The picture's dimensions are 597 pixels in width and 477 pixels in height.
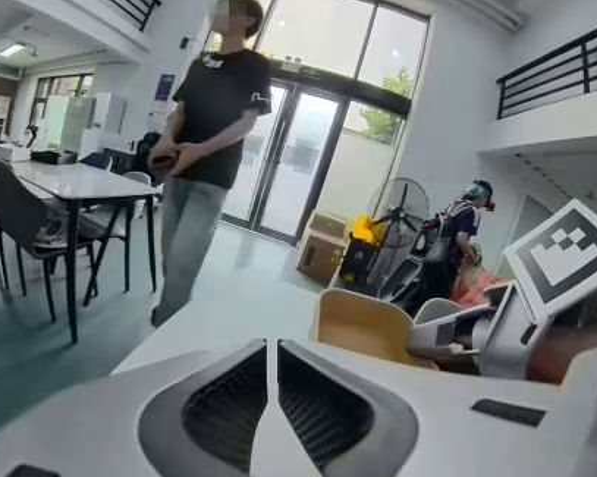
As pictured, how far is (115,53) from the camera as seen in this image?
2.21 m

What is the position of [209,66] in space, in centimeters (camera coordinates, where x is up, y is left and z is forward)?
(80.8, 40.8, 82.1)

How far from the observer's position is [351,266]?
2.98 metres

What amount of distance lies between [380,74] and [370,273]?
3028 mm

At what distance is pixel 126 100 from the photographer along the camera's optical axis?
2816 millimetres

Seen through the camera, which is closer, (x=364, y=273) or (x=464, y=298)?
(x=464, y=298)

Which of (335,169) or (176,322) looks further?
(335,169)

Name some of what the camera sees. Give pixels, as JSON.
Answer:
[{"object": "large container", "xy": [368, 329]}]

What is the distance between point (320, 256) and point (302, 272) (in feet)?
1.00

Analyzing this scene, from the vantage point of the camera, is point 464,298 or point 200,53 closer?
point 464,298

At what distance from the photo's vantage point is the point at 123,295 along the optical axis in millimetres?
1181

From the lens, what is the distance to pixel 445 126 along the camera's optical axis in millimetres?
2705

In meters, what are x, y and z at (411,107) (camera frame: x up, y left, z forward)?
(1.957, -1.747, 2.884)

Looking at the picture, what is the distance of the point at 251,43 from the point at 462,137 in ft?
11.82

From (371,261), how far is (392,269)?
352 mm

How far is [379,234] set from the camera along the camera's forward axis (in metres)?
2.65

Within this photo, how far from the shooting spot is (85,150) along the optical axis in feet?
8.49

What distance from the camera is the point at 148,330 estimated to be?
104.2 cm
